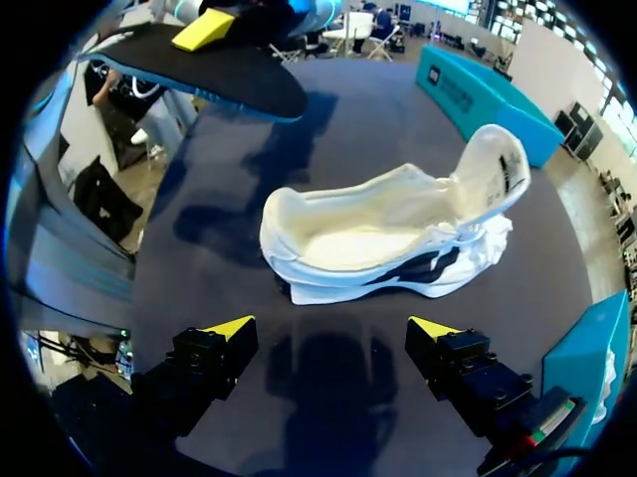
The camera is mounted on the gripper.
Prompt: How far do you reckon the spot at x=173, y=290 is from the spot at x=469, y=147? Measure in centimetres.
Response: About 36.4 cm.

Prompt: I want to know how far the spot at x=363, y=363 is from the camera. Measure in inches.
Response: About 7.6 in.

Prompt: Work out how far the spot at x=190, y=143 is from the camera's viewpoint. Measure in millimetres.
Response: About 347 mm.

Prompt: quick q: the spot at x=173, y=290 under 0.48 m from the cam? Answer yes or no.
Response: Yes.

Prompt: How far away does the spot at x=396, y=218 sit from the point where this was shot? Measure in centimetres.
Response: About 20.4 cm.

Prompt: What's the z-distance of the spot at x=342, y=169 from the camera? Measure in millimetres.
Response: About 297 mm.

